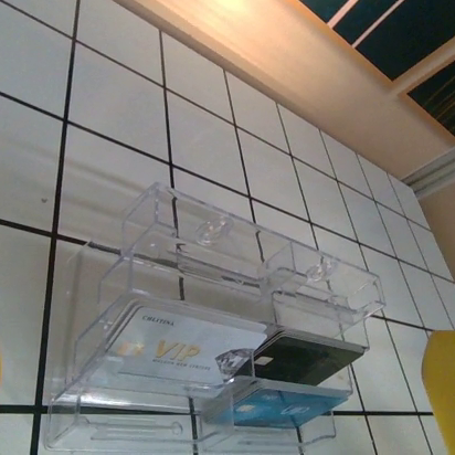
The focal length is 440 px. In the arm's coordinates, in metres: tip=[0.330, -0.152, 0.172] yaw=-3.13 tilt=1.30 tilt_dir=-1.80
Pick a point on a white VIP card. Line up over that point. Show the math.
White VIP card: at (172, 350)
Spot straight below the gripper: left of the image
Gap right in the image ~ 0.069 m
Gap up in the image ~ 0.053 m
Image right, in the arm's axes = (cos(yaw), sin(yaw)) = (cos(-3.13), sin(-3.13)) = (-1.000, -0.012)
Image up, in the arm's axes = (-sin(yaw), cos(yaw)) = (0.012, -1.000)
Move = gap right * image right + gap up * image up = 0.069 * (-1.000, -0.012) + 0.053 * (0.012, -1.000) = (-0.068, -0.054) m
New position = tip + move = (0.330, -0.152) + (-0.068, -0.054) = (0.262, -0.206) m
Distance to move = sqrt((-0.068)**2 + (-0.054)**2) = 0.087 m
Lined up before moving (within 0.02 m)? 0.087 >= 0.02, so no
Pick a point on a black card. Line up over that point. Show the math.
Black card: at (310, 358)
Spot straight below the gripper: left of the image
Gap right in the image ~ 0.171 m
Gap up in the image ~ 0.073 m
Image right, in the arm's axes = (cos(yaw), sin(yaw)) = (cos(-3.13), sin(-3.13)) = (-1.000, -0.012)
Image up, in the arm's axes = (-sin(yaw), cos(yaw)) = (0.012, -1.000)
Move = gap right * image right + gap up * image up = 0.171 * (-1.000, -0.012) + 0.073 * (0.012, -1.000) = (-0.170, -0.075) m
New position = tip + move = (0.330, -0.152) + (-0.170, -0.075) = (0.160, -0.227) m
Distance to move = sqrt((-0.170)**2 + (-0.075)**2) = 0.186 m
Lined up before moving (within 0.02 m)? 0.186 >= 0.02, so no
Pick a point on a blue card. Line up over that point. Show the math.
Blue card: at (283, 405)
Spot straight below the gripper: left of the image
Gap right in the image ~ 0.168 m
Gap up in the image ~ 0.049 m
Image right, in the arm's axes = (cos(yaw), sin(yaw)) = (cos(-3.13), sin(-3.13)) = (-1.000, -0.012)
Image up, in the arm's axes = (-sin(yaw), cos(yaw)) = (0.012, -1.000)
Move = gap right * image right + gap up * image up = 0.168 * (-1.000, -0.012) + 0.049 * (0.012, -1.000) = (-0.167, -0.051) m
New position = tip + move = (0.330, -0.152) + (-0.167, -0.051) = (0.163, -0.203) m
Distance to move = sqrt((-0.167)**2 + (-0.051)**2) = 0.175 m
Lined up before moving (within 0.02 m)? 0.175 >= 0.02, so no
